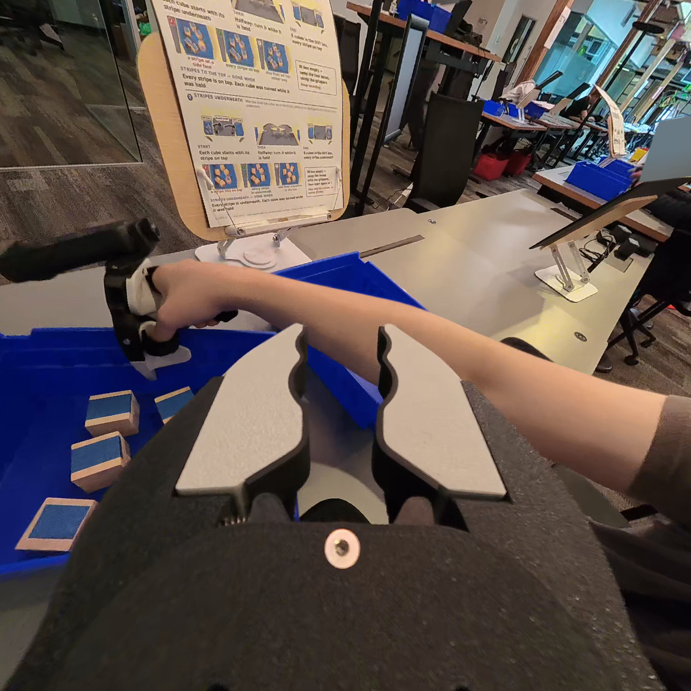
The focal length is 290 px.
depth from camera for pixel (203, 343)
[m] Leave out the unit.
0.355
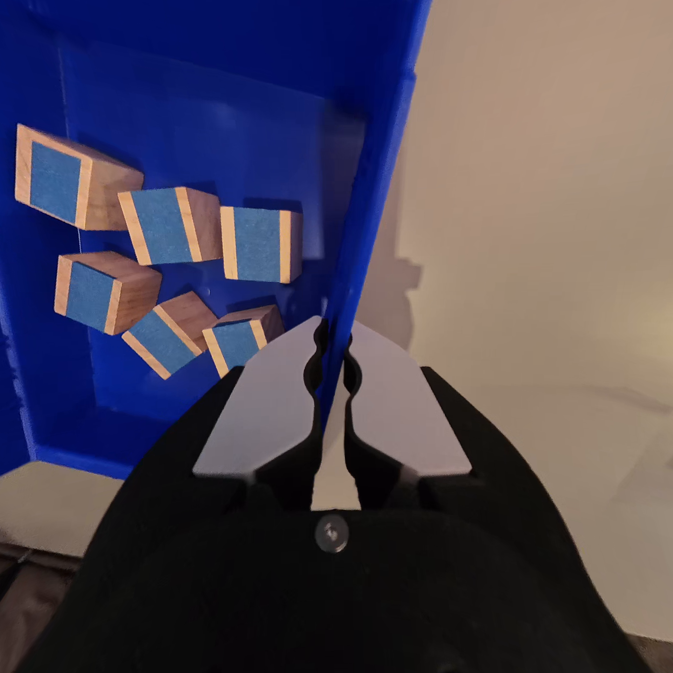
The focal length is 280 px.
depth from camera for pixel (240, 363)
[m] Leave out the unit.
0.180
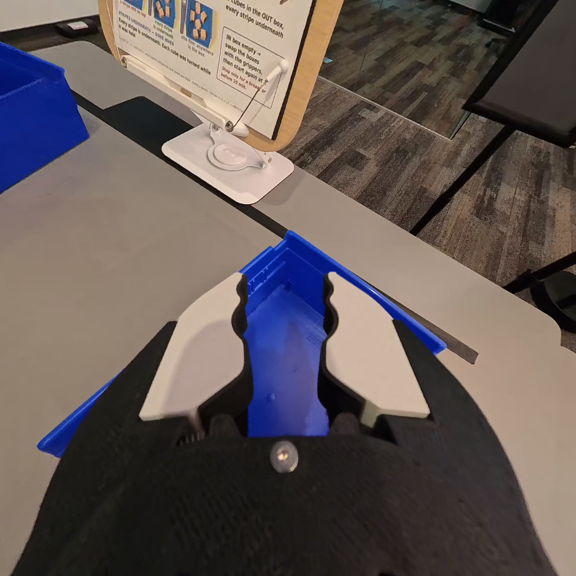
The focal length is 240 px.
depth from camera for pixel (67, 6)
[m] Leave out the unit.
1.995
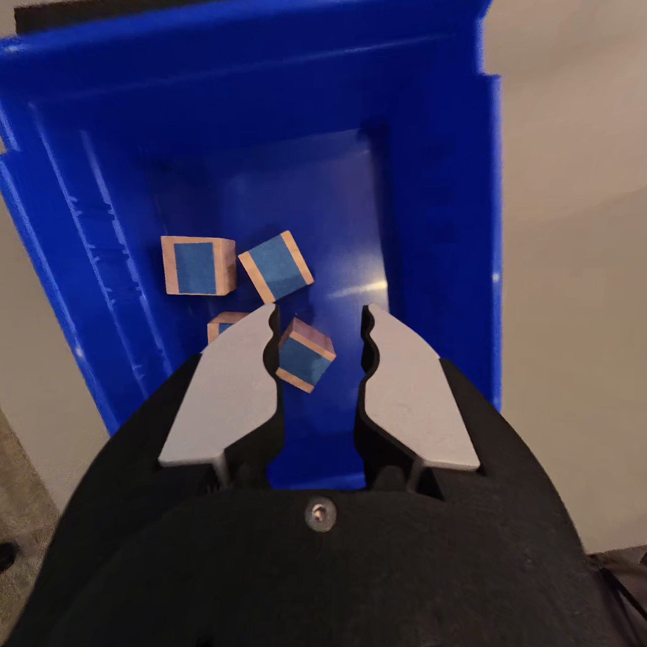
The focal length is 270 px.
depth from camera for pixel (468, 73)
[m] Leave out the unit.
0.124
